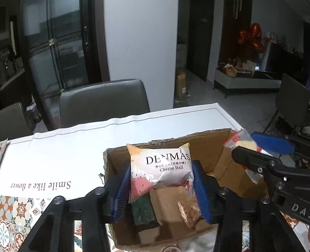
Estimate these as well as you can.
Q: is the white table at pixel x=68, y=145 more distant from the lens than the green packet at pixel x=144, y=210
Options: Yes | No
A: Yes
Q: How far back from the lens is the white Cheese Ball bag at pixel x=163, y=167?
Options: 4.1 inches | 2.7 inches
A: 4.1 inches
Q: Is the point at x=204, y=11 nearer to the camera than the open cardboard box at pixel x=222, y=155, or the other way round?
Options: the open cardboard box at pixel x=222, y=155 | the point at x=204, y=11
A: the open cardboard box at pixel x=222, y=155
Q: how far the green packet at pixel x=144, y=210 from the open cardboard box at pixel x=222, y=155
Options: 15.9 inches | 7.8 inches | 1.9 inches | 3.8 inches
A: 7.8 inches
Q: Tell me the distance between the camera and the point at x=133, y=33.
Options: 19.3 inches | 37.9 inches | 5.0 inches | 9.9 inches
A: 37.9 inches
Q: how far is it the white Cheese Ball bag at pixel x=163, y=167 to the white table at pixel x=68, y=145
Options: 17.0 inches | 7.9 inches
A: 17.0 inches
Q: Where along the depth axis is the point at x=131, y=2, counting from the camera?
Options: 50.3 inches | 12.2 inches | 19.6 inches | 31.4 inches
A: 31.4 inches
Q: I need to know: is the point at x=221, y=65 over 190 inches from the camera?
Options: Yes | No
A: No
